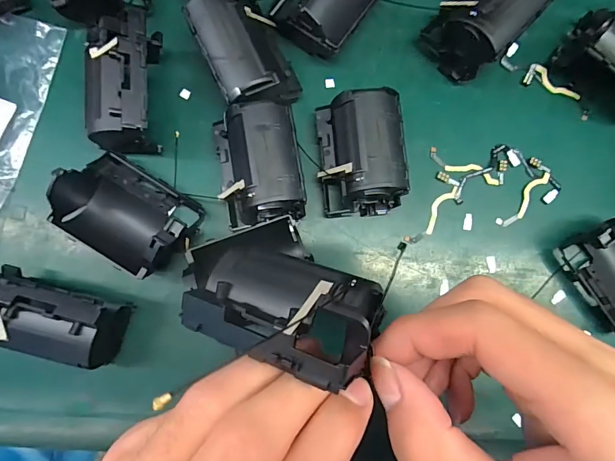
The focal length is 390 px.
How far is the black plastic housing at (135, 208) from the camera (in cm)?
22.6
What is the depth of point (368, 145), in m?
0.221
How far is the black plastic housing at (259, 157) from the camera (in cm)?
23.6
